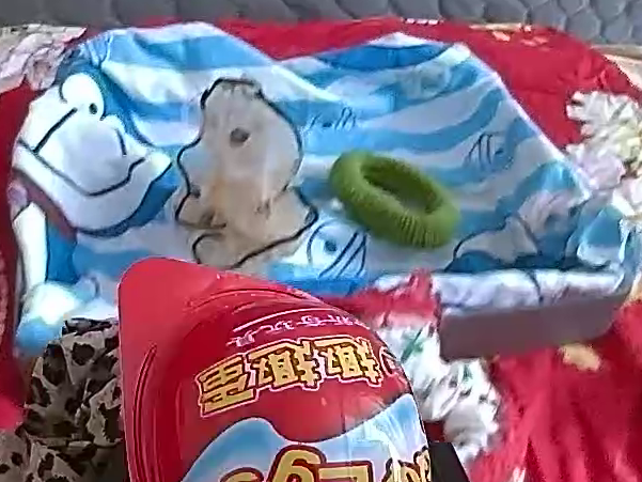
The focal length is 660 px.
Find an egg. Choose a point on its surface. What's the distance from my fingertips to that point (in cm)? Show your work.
Where the fingertips would meet: pixel (291, 457), depth ≈ 13.1 cm
Egg: pixel (276, 442), depth ≈ 8.9 cm
Forward = object depth - fingertip depth = 8.9 - 13.1 = -4.2 cm
Right of the fingertips ≈ -0.2 cm
Down from the fingertips ≈ -1.3 cm
Distance = √(forward² + right² + down²) = √((-4.2)² + (-0.2)² + (-1.3)²) = 4.4 cm
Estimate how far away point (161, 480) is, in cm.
9.3
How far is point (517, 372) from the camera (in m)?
0.31
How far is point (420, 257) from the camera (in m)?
0.36
